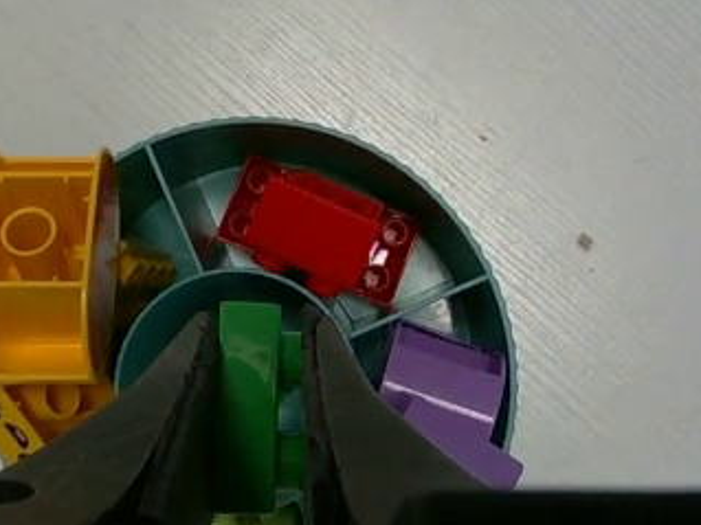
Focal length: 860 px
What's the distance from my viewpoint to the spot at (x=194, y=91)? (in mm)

340 millimeters

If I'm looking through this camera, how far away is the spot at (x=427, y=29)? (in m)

0.340 meters

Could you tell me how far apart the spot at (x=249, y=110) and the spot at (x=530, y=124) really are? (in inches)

4.3 inches

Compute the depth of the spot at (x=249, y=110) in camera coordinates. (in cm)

33.9 centimeters

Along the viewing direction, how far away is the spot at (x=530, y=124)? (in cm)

33.9 centimeters

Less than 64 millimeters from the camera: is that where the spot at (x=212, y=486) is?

No

